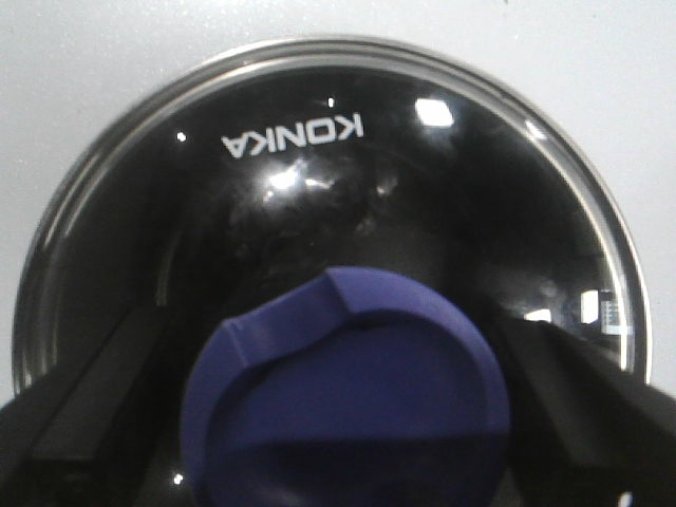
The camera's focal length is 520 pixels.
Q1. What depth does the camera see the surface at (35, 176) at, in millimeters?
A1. 223 millimeters.

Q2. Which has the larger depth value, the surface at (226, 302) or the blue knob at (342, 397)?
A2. The surface at (226, 302).

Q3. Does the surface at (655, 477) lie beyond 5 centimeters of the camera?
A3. Yep.

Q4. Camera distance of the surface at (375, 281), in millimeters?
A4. 96 millimeters.

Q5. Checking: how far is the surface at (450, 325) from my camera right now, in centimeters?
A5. 9.6 centimeters.

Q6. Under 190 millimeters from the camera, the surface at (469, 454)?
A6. Yep.

